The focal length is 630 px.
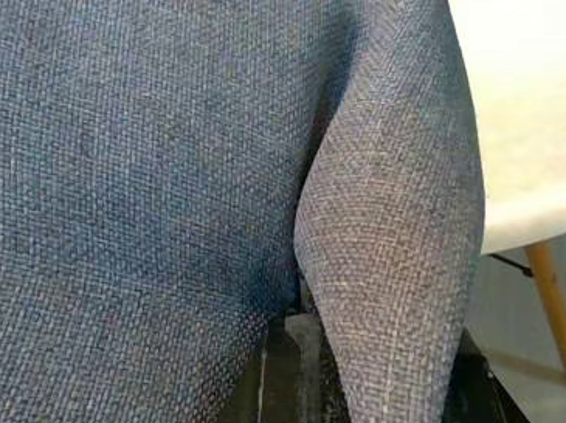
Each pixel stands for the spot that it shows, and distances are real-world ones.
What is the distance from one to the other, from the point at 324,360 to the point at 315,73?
0.06 m

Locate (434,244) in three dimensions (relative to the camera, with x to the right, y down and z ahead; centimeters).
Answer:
(2.0, 0.4, 8.4)

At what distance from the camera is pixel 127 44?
10.7 centimetres

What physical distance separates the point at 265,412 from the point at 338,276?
0.02 meters

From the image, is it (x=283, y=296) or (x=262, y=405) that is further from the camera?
(x=283, y=296)

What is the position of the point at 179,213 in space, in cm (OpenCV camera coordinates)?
(-1.6, 0.0, 9.9)

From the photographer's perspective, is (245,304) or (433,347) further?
(245,304)

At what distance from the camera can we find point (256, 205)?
4.11 inches

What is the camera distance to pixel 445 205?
8.9cm

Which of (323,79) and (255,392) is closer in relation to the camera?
(255,392)

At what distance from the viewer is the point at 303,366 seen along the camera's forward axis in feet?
0.26

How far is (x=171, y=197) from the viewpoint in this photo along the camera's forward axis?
3.89 inches

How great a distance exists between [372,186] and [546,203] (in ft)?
1.36

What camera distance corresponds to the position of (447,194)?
9.1 centimetres

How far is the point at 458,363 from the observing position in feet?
0.24

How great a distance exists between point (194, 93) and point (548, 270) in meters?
0.62

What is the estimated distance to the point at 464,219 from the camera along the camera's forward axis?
8.9 centimetres

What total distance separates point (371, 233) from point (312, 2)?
0.190ft

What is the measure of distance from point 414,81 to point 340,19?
2.6 cm

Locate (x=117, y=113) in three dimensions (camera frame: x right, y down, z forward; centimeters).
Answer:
(-2.6, -1.5, 10.1)

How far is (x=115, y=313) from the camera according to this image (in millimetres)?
91
